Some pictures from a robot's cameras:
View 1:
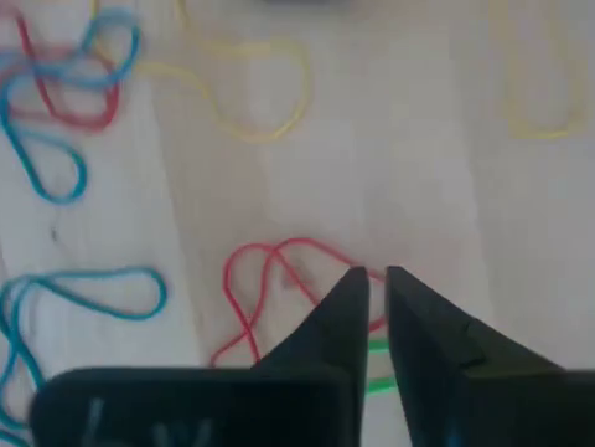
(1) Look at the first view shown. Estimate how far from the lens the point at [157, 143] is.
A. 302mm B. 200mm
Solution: B. 200mm
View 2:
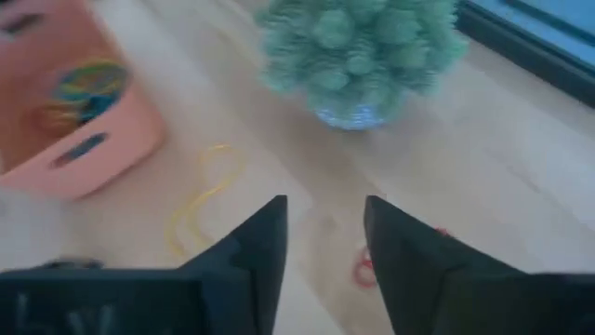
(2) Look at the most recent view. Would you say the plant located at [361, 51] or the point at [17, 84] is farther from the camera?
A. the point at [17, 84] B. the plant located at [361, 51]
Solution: A. the point at [17, 84]
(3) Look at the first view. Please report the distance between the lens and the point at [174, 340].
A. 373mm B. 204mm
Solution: B. 204mm
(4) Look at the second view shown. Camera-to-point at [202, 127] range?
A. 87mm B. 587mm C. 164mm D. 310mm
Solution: D. 310mm
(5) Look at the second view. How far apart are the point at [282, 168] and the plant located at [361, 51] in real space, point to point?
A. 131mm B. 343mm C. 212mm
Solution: A. 131mm
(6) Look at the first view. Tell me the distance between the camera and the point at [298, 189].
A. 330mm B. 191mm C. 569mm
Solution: B. 191mm
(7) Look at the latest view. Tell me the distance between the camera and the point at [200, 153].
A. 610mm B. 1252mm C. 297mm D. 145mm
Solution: C. 297mm
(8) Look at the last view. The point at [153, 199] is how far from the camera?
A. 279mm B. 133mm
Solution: A. 279mm
